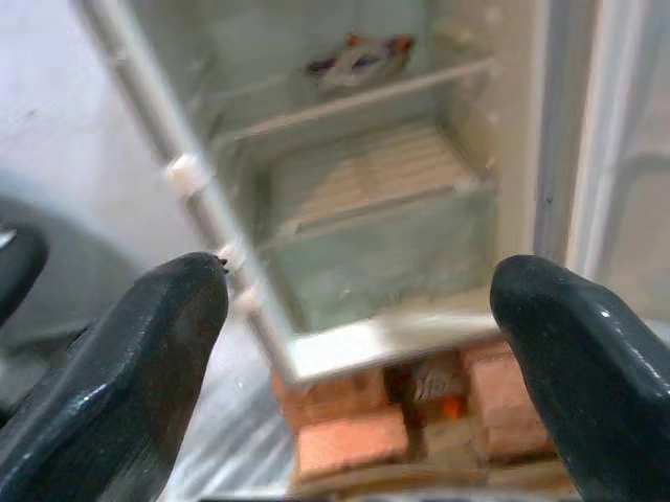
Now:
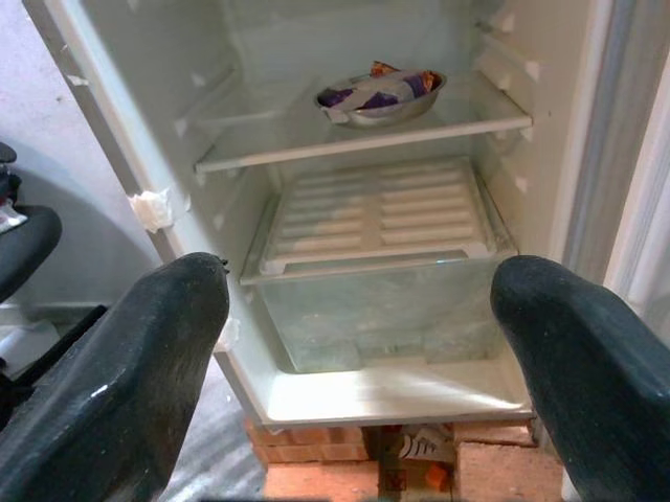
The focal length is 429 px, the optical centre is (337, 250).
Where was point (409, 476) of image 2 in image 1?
[428, 412]
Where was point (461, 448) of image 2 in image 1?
[474, 366]
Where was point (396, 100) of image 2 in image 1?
[379, 59]
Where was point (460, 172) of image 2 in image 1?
[431, 127]
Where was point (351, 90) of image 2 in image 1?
[334, 58]
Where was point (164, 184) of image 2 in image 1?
[194, 152]
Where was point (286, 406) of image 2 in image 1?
[311, 362]
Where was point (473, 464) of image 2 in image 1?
[487, 376]
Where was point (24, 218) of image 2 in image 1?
[13, 234]
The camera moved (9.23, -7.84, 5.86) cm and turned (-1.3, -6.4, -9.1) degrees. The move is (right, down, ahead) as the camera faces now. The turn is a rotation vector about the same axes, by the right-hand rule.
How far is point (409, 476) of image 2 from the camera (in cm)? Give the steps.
Match in image 1: (428, 412)
Lens distortion: small
Without the rotation = (428, 412) rotated by (1.3, 6.4, 9.1) degrees = (451, 422)
Parallax in y = 422 − 476 = -54 px
Pixels from centre = 422 − 250 = 172 px
Depth = (focal length × move down − pixels from centre × move ahead) ÷ parallax = (429 × (-7.84) − 172 × 5.86) ÷ (-54) = (-3363.36 − 1007.92) ÷ (-54) = -4371.28 ÷ (-54) = 80.9 cm
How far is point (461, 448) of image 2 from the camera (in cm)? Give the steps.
Match in image 1: (474, 366)
Lens distortion: small
Without the rotation = (474, 366) rotated by (1.3, 6.4, 9.1) degrees = (507, 385)
Parallax in y = 385 − 448 = -63 px
Pixels from centre = 385 − 250 = 135 px
Depth = (focal length × move down − pixels from centre × move ahead) ÷ parallax = (429 × (-7.84) − 135 × 5.86) ÷ (-63) = (-3363.36 − 791.1) ÷ (-63) = -4154.46 ÷ (-63) = 65.9 cm
